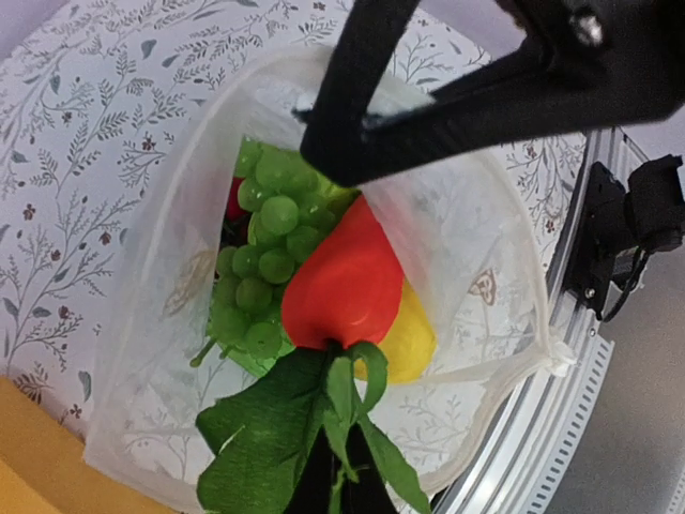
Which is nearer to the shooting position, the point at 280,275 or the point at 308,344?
the point at 308,344

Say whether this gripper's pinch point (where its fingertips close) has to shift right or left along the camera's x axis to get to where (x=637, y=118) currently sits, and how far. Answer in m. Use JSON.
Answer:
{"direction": "right", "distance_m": 0.056}

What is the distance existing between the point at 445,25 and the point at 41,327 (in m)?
0.575

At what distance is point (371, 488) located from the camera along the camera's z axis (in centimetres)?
6.2

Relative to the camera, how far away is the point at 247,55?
343mm

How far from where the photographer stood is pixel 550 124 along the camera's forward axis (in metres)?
0.060

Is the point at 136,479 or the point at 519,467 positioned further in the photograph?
the point at 519,467

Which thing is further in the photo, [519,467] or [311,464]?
[519,467]

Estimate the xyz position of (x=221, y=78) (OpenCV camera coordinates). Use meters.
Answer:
(-0.120, -0.177, 0.331)

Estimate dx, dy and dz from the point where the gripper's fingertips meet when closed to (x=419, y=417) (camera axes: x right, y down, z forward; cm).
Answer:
(7.0, 9.3, 20.0)

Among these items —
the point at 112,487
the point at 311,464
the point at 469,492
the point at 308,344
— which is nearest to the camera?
the point at 311,464

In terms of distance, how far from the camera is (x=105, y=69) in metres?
0.311

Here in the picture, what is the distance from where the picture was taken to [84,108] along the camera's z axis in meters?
0.297

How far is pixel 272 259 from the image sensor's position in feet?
0.564

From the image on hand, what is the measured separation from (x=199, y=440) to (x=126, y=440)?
6.6cm

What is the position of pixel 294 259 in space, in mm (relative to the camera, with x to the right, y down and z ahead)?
(-21, 3, 171)

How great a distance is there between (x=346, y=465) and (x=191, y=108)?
13.48 inches

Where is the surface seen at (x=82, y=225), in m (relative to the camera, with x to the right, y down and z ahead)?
(-0.233, -0.024, 0.275)

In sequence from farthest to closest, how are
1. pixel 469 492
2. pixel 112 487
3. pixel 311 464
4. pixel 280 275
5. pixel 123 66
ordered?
pixel 123 66, pixel 469 492, pixel 112 487, pixel 280 275, pixel 311 464

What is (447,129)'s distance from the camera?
6.8cm

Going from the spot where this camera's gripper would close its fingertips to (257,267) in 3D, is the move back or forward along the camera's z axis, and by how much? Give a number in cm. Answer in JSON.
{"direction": "forward", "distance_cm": 8.4}

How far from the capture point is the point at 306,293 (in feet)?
0.415

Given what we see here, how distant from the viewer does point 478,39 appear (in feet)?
1.363

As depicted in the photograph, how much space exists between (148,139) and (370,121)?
307 millimetres

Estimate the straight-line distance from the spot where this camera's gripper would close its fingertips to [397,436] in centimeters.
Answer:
22.8

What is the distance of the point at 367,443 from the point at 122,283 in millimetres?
272

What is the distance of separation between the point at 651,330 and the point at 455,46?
46.7 cm
